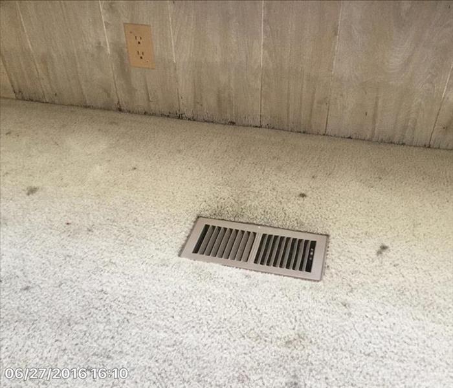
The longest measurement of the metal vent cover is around 0.3 m.
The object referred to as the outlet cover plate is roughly 0.1 m long.
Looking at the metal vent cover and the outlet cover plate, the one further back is the outlet cover plate.
